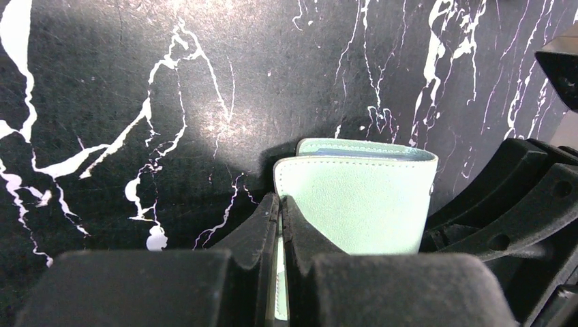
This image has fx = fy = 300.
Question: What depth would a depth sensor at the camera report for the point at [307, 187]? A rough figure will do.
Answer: 143 millimetres

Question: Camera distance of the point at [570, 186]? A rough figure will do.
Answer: 121 millimetres

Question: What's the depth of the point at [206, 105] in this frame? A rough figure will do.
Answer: 119 millimetres

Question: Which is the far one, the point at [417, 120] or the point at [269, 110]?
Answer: the point at [417, 120]

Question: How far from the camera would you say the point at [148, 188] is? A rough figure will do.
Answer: 118 millimetres

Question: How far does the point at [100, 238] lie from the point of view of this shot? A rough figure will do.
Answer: 115 millimetres

